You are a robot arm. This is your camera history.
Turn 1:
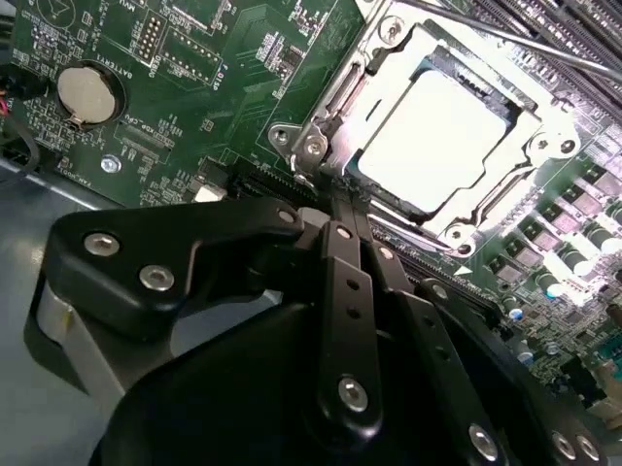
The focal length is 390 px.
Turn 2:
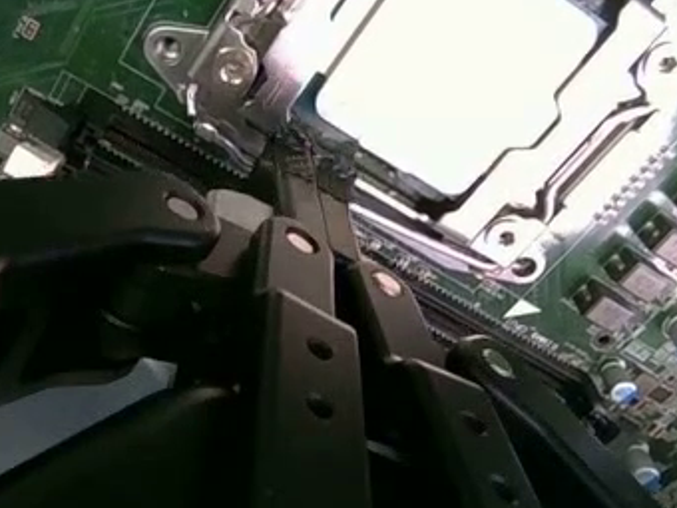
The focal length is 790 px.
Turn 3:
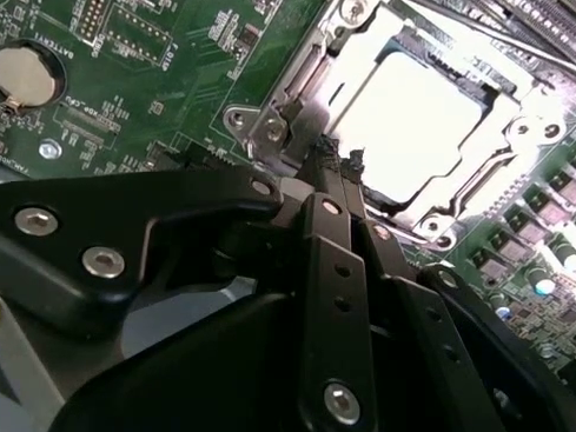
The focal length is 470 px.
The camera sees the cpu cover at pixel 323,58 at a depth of 14.4 cm.
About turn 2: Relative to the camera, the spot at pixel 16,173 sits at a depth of 14.4 cm.
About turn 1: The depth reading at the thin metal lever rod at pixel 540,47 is 12.7 cm.
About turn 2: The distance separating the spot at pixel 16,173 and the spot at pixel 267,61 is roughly 5.3 cm.
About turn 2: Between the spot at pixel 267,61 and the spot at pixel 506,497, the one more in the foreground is the spot at pixel 506,497.
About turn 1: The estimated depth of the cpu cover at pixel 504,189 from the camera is 15.1 cm.
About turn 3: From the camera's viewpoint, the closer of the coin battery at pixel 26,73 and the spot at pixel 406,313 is the spot at pixel 406,313.
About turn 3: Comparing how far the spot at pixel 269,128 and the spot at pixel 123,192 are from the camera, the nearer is the spot at pixel 123,192.
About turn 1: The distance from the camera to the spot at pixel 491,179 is 14.7 cm.
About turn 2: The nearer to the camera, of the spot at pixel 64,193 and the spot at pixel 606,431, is the spot at pixel 64,193.
